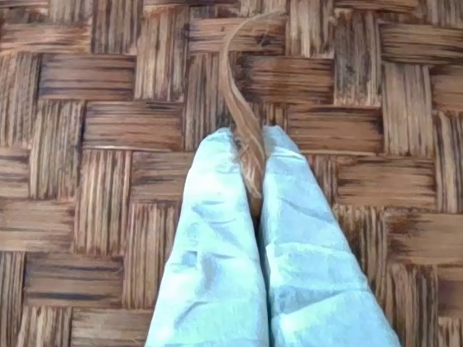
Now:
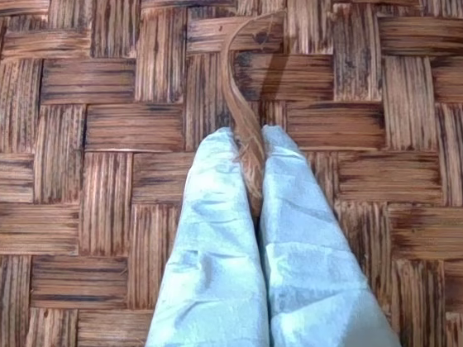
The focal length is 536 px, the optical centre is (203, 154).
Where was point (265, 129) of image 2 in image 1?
moved
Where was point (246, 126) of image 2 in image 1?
moved
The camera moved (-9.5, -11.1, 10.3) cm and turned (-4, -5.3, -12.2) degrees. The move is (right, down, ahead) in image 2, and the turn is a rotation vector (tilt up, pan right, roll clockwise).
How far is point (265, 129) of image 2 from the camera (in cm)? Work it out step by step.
Same point in image 1: it moved, so can't triangulate
Depth ~ 14.1 cm
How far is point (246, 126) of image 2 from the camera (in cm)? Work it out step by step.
Same point in image 1: it moved, so can't triangulate
Depth ~ 13.7 cm
